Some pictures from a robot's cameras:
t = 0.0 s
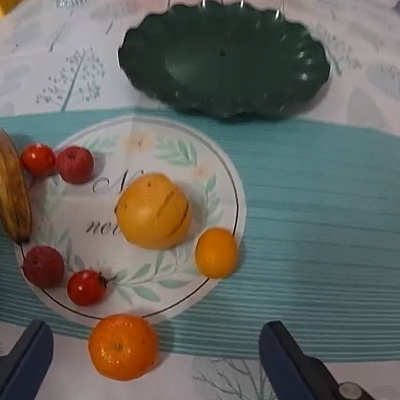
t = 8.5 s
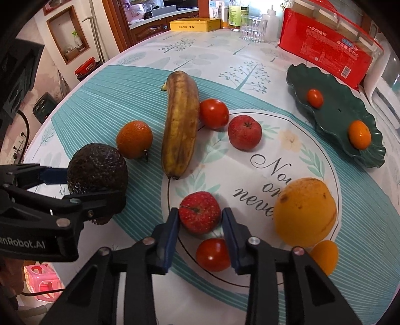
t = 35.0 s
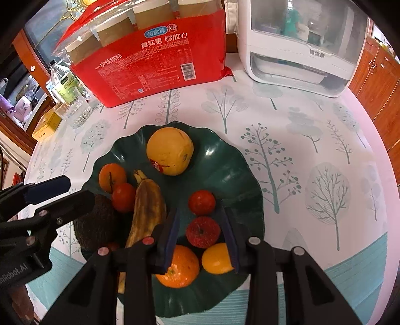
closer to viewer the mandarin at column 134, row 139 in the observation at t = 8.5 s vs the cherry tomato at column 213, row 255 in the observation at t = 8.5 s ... cherry tomato
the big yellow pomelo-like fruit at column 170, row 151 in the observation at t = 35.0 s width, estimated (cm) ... 5.4
